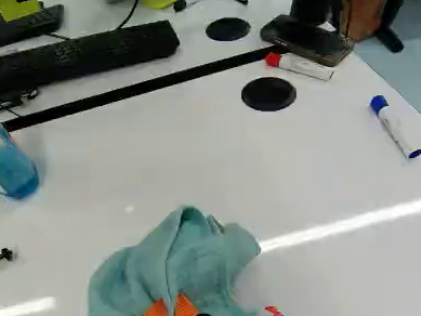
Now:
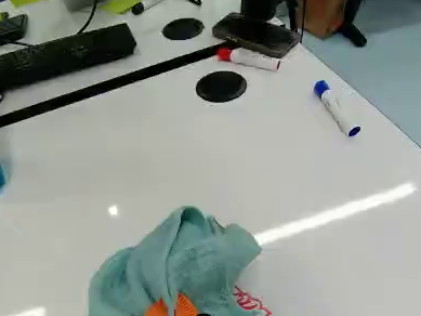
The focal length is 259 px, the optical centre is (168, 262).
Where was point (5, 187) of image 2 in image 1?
[40, 188]
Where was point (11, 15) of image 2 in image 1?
[48, 5]
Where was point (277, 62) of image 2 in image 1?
[330, 71]
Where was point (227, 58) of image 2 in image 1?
[276, 64]
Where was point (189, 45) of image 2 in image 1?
[235, 48]
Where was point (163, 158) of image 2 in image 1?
[206, 169]
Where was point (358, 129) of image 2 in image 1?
[420, 152]
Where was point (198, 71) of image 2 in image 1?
[244, 76]
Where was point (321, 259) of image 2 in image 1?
[378, 293]
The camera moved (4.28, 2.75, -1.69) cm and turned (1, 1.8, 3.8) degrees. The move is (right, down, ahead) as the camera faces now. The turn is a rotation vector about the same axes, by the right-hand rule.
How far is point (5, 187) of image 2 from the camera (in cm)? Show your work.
Match in image 1: (40, 188)
Lens distortion: small
Corrected for the turn = (40, 188) rotated by (-1, -1.8, -3.8) degrees = (26, 201)
Shift in x = 26 - 5 = 21 px
Pixels from centre = 26 - 168 = -142 px
Depth = (focal length * move right - pixels from centre * move ahead) / shift = (259 * 4.28 - (-142) * (-1.69)) / 21 = (1108.52 - 239.98) / 21 = 868.54 / 21 = 41.4 cm
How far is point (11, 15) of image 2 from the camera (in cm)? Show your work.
Match in image 1: (48, 5)
Lens distortion: too large to triangulate
Depth by eye ≈ 68.9 cm
